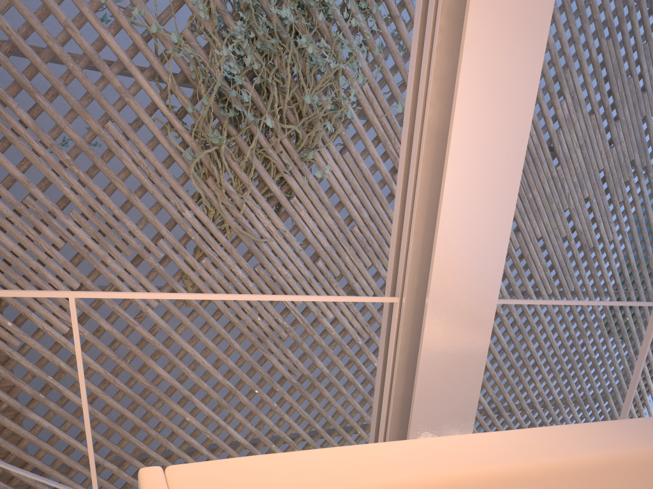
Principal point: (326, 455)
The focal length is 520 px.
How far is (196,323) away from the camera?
368 cm

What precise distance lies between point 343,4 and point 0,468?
2358mm

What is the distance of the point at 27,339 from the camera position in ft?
6.59

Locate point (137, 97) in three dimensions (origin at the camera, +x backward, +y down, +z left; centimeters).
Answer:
(-306, -209, 110)

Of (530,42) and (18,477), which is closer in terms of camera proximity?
(530,42)

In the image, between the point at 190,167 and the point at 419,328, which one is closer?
the point at 419,328

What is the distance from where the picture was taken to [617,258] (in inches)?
138

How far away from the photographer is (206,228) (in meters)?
2.19

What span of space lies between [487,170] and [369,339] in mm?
1982

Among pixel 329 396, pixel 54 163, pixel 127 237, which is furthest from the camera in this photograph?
pixel 329 396

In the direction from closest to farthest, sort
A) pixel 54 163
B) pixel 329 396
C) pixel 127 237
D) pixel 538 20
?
pixel 538 20 < pixel 54 163 < pixel 127 237 < pixel 329 396

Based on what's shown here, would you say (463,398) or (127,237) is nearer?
(463,398)

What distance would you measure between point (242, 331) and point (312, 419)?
61cm

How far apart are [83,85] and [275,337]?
116 cm

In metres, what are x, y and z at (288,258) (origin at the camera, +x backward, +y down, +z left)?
(-2.38, -0.89, 0.17)

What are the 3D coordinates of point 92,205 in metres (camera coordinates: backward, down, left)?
(-1.95, -0.93, 0.87)

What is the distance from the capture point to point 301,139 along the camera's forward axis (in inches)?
85.7

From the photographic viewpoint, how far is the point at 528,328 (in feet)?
15.7

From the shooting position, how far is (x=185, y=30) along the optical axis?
6.00 ft

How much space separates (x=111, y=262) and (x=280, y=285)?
0.73 m

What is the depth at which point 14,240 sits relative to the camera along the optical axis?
3108 mm

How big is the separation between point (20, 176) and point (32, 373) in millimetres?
716

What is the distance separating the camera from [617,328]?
3797mm
